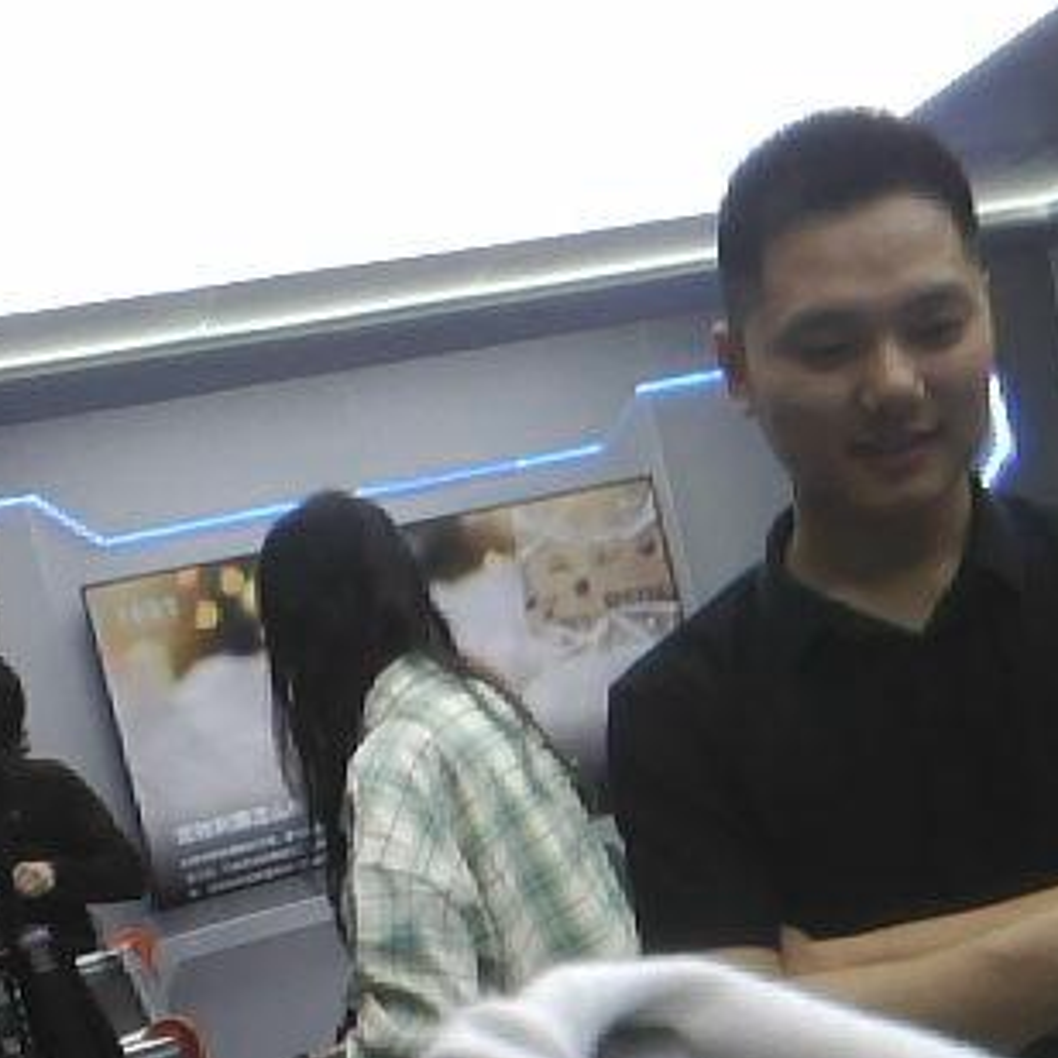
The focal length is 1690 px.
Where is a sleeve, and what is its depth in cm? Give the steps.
Location: (699, 870)
Edges: (621, 824), (742, 799)
Span in the image = √((742 - 621)² + (824 - 799)²) = 124 px
True span ≈ 8.2 cm
Distance = focal length × true span / span in the image = 1690 × 8.2 / 124 = 111.8 cm
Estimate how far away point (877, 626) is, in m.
1.030
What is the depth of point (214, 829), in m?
4.898
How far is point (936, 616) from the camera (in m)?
1.030
